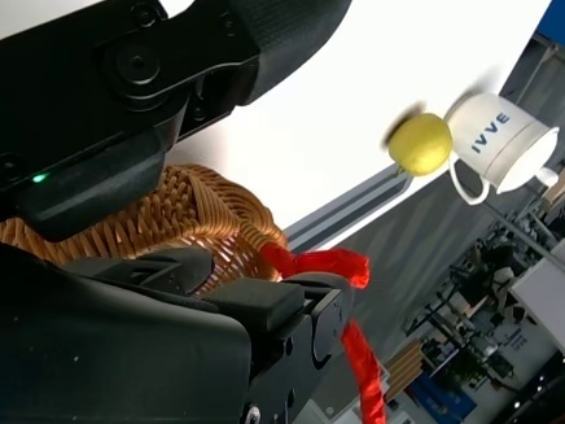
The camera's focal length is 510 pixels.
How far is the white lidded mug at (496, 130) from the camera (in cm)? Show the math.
Physical size ≈ 11.1 cm
Edge pixels: (484, 94), (516, 187)
Size in pixels = √((516 − 484)² + (187 − 94)²) = 98 px
Distance from the camera = focal length × physical size / size in pixels = 510 × 11.1 / 98 = 57.8 cm
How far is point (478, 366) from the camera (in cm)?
425.9
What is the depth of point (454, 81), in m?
0.534
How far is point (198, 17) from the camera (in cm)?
8.3
